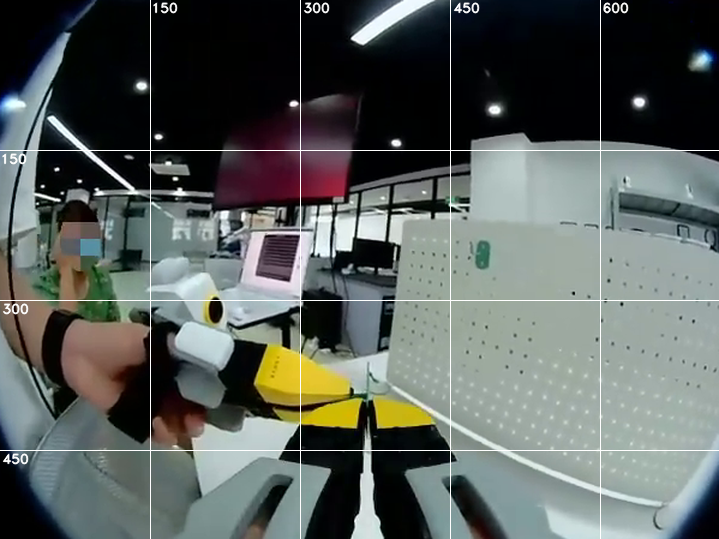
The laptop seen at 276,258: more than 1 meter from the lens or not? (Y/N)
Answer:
N
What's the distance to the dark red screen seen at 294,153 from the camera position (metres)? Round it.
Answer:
Maybe 0.7 meters.
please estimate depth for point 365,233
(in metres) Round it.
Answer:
5.3 meters, roughly.
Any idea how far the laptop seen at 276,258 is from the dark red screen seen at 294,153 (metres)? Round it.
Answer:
Roughly 0.4 meters.
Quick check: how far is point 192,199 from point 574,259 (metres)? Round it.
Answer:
That's roughly 6.4 meters.
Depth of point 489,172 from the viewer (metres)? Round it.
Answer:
Somewhere near 2.4 meters.
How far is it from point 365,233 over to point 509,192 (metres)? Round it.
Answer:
roughly 3.4 meters
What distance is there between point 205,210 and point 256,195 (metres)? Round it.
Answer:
That's roughly 5.5 meters.
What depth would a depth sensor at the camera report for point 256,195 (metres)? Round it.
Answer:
0.7 meters.
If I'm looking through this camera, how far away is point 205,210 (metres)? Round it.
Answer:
Point 205,210 sits about 5.0 meters away.
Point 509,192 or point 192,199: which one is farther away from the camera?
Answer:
Point 192,199, by depth.
